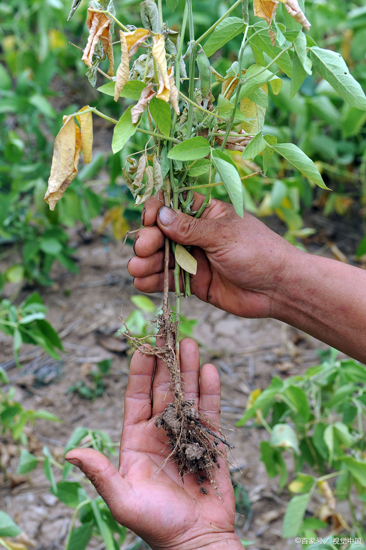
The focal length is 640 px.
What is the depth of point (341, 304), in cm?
60.2
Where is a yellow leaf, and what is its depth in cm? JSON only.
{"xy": [63, 160], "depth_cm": 49.5}
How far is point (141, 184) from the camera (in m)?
0.547
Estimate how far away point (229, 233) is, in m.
0.596
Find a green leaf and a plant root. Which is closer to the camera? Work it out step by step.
Green leaf: pixel (229, 179), depth ≈ 47.8 cm
Plant root: pixel (184, 416), depth ≈ 57.9 cm
Comparison: 47.8 < 57.9
Closer to the camera: green leaf
